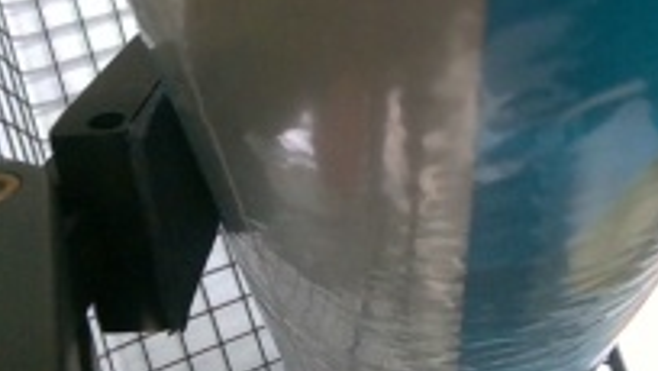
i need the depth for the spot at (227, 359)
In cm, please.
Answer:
26.0 centimetres
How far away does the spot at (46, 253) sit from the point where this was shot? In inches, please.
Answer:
2.7 inches
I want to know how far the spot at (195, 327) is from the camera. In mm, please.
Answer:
260 millimetres
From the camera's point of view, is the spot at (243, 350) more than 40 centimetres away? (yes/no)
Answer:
no
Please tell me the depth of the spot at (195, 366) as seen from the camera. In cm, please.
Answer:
25.8 centimetres
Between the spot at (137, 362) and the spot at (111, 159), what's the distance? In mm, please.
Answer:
191 millimetres
